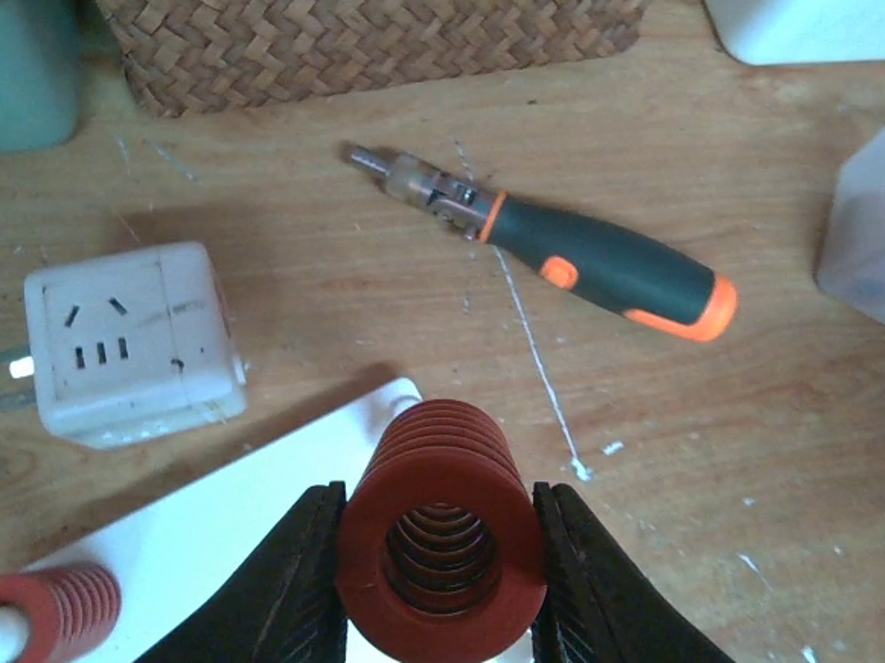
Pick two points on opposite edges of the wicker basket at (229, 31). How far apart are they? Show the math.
True size ≈ 24.7 cm
Opposite edges: (108, 23), (638, 23)
Size in pixels = 638 - 108 = 530 px
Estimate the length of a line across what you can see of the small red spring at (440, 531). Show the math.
True size ≈ 2.7 cm
Opposite edges: (340, 531), (539, 531)
Size in pixels = 539 - 340 = 199 px
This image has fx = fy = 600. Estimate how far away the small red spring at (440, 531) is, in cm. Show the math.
Distance from the camera = focal length × true size / size in pixels = 600 × 2.7 / 199 = 8.1 cm
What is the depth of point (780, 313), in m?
0.31
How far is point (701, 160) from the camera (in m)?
0.33
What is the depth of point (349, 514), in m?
0.08
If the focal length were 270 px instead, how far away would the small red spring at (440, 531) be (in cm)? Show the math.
Distance from the camera = focal length × true size / size in pixels = 270 × 2.7 / 199 = 3.7 cm
